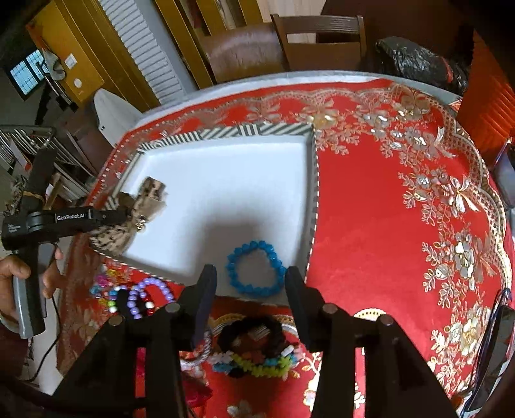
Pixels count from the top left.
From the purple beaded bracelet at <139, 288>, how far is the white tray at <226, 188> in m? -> 0.178 m
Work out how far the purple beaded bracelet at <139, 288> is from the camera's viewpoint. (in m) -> 0.214 m
